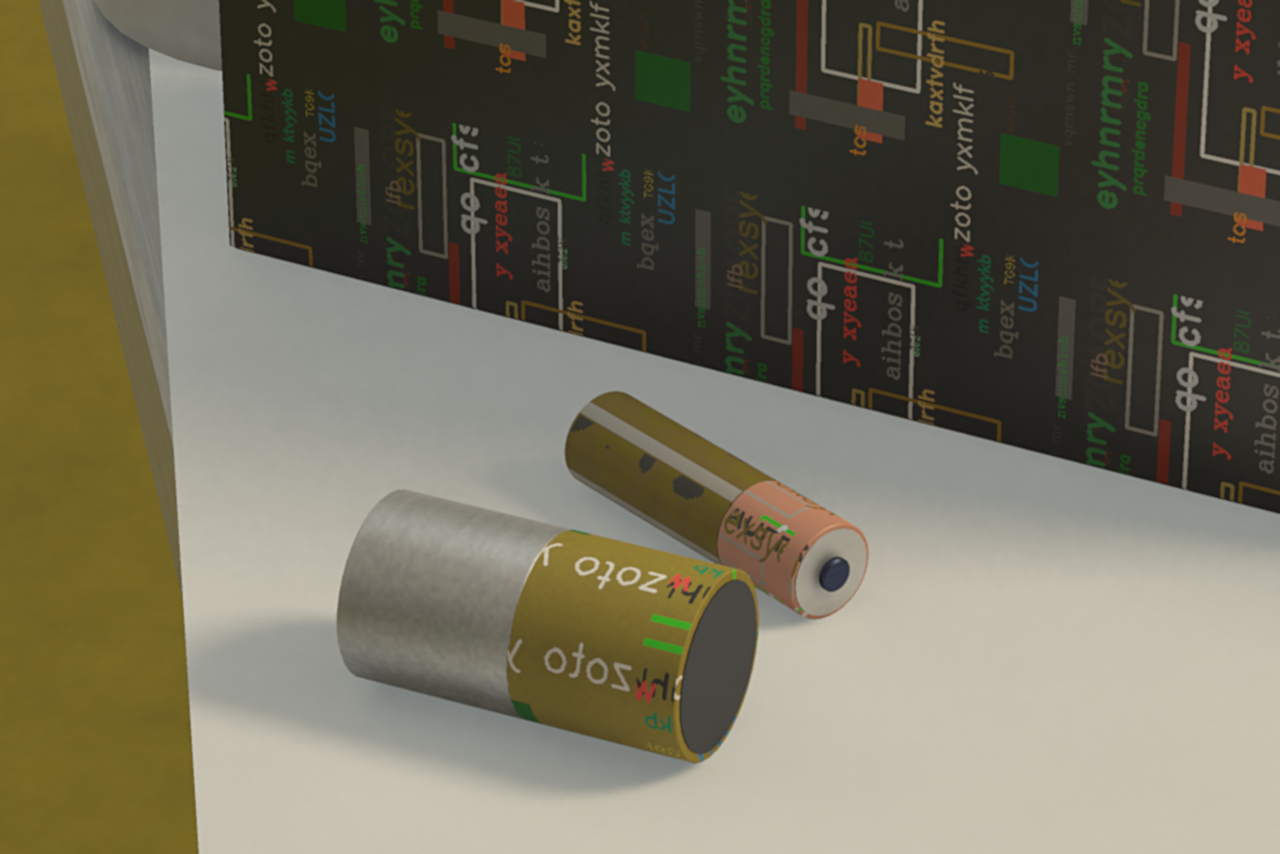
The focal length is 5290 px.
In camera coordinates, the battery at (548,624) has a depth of twenty-seven inches.
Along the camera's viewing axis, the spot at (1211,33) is twenty-eight inches out.
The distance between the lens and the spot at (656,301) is thirty-one inches.
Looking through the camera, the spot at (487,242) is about thirty-one inches away.
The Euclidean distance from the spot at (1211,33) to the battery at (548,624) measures five inches.
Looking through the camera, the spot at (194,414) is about thirty-one inches away.
